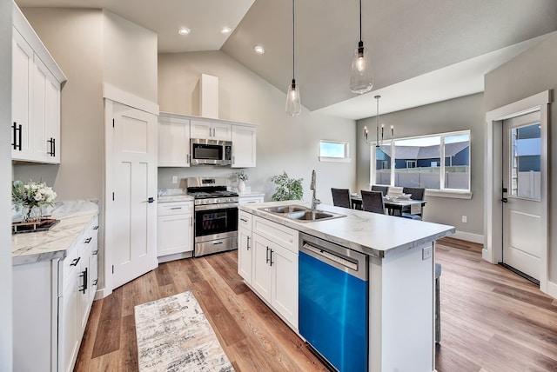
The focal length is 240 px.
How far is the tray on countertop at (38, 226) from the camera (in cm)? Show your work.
Endpoints: (11, 227), (59, 221)
True size ~ 34.3 cm
Apparent size = sqrt((59 - 11)**2 + (227 - 221)**2) = 48 px
Distance = focal length * true size / apparent size = 240 * 34.3 / 48 = 171.5 cm
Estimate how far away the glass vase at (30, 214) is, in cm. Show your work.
Endpoints: (20, 211), (43, 211)
True size ~ 17.4 cm
Apparent size = 43 - 20 = 23 px
Distance = focal length * true size / apparent size = 240 * 17.4 / 23 = 181.6 cm
